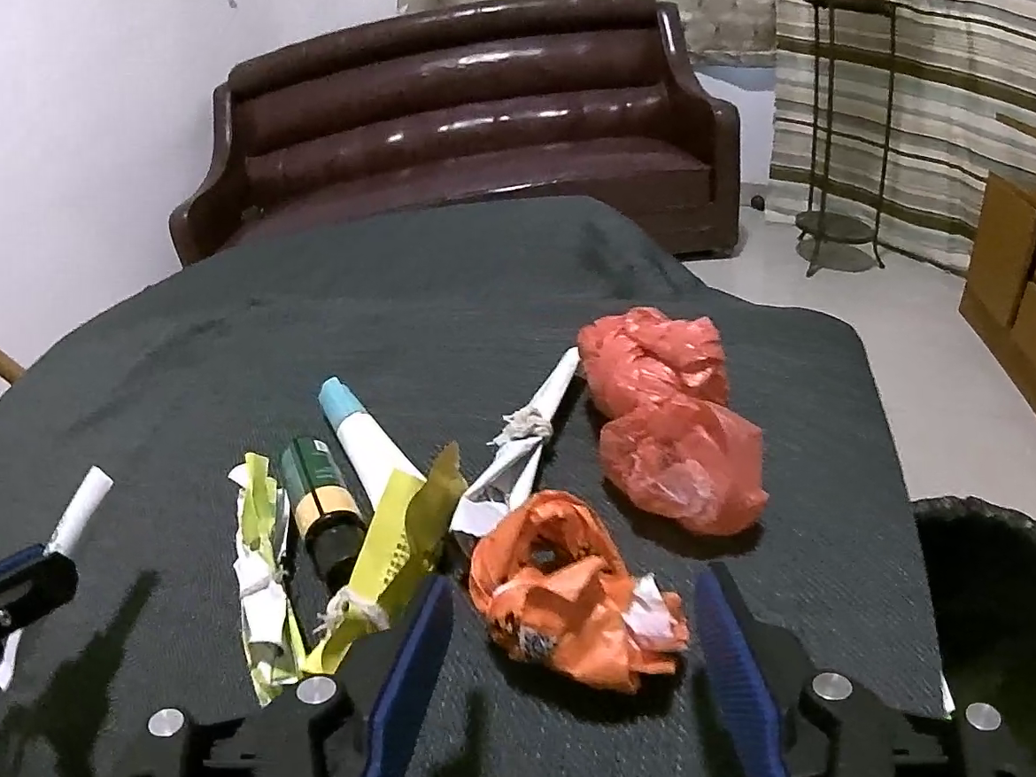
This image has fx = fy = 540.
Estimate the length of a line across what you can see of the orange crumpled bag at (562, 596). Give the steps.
Actual size ≈ 5.1 cm
Edge pixels: (496, 528), (643, 678)
Size in pixels = √((643 − 496)² + (678 − 528)²) = 210 px
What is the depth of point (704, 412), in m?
0.162
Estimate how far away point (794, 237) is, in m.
1.809
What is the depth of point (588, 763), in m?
0.118
